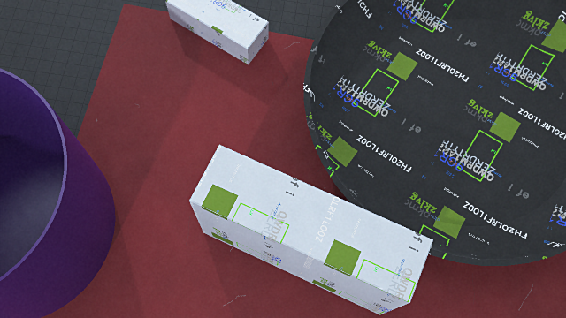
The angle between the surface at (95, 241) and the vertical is 1°.
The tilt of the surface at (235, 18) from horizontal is 0°.
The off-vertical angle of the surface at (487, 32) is 90°.
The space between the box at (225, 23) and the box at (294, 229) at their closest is 111 mm.
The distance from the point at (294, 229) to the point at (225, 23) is 208 mm.
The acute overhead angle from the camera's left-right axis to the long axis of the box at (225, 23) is 33°.
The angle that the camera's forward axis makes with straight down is 20°.
